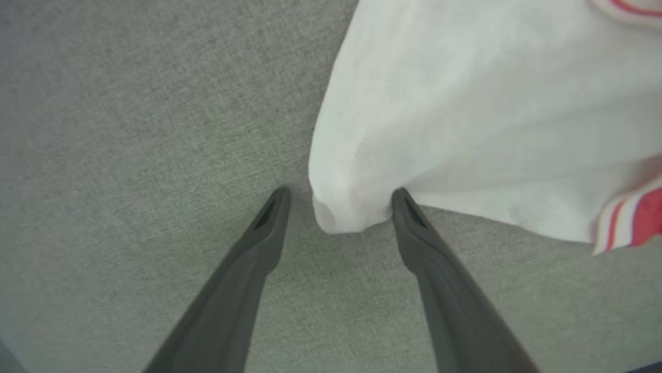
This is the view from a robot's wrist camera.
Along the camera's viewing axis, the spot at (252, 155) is 10 centimetres out.
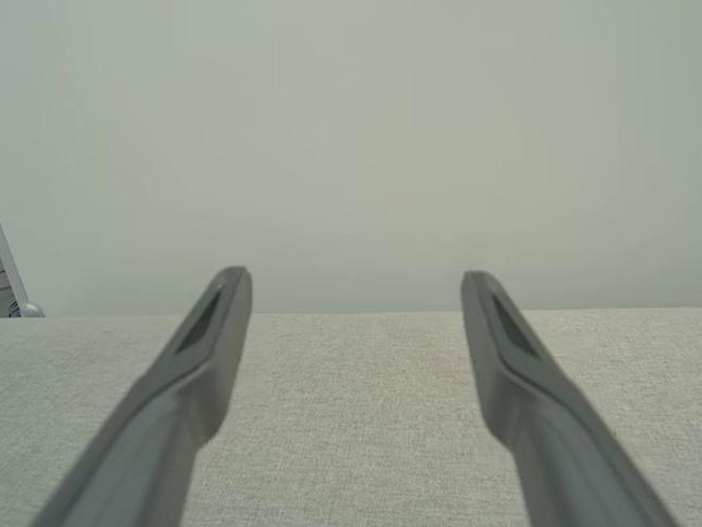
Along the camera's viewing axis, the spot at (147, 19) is 64 centimetres out.
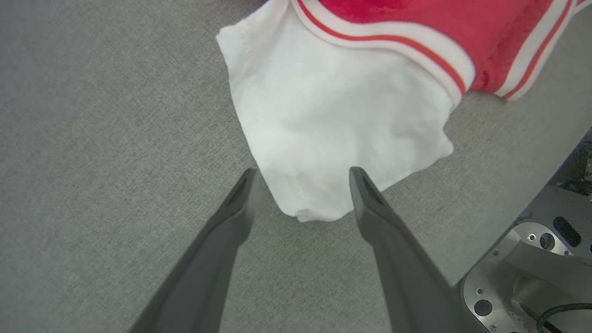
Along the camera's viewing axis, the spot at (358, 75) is 12 centimetres out.
